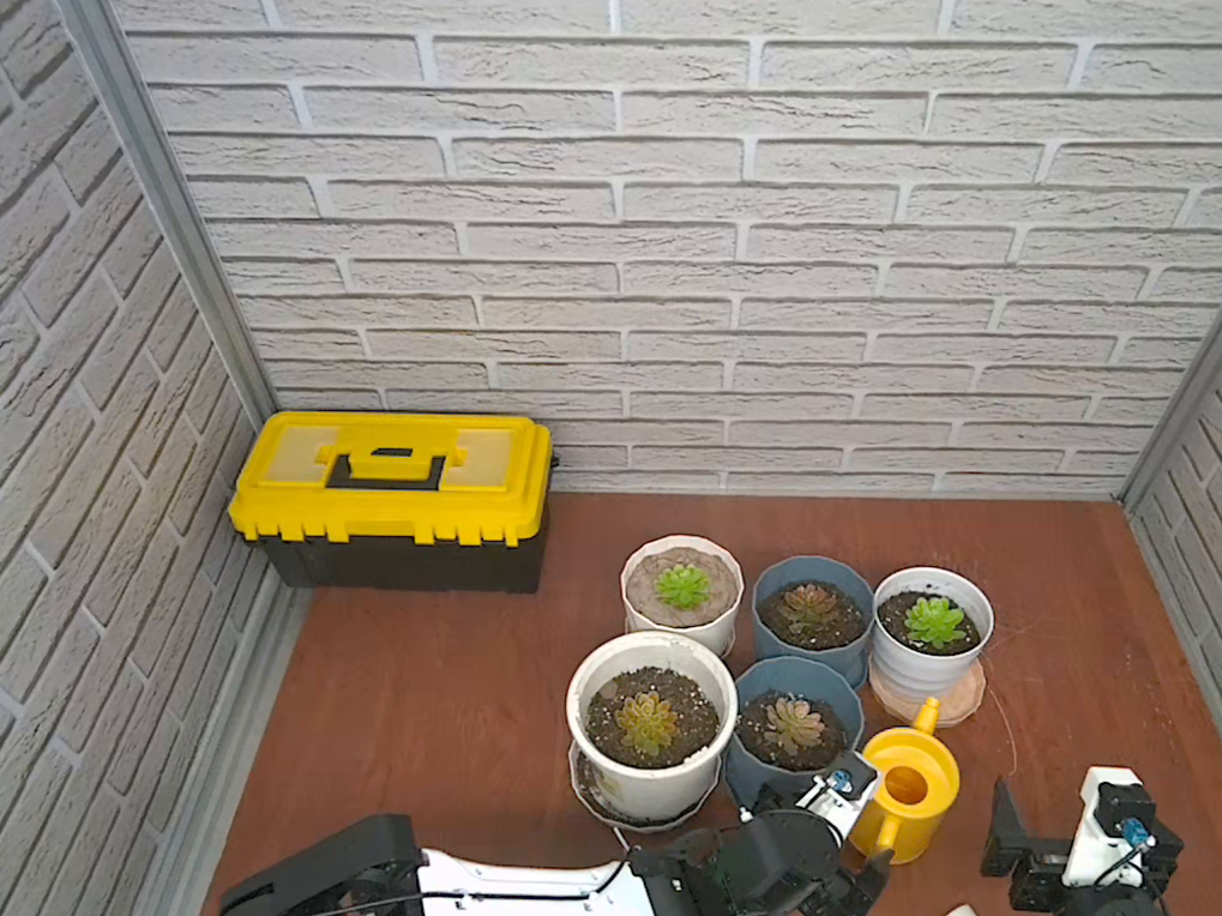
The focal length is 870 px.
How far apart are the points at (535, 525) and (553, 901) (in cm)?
55.3
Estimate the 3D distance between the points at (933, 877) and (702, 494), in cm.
60.5
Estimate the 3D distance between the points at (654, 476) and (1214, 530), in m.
0.726
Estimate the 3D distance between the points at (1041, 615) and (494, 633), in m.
0.694
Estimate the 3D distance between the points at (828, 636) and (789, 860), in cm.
40.9
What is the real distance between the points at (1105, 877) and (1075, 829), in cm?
4.7
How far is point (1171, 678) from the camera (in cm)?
105.3
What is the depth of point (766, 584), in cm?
99.4
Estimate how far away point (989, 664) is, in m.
1.062
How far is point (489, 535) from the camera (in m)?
0.995
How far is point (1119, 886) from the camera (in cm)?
64.4
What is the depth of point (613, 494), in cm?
125.1
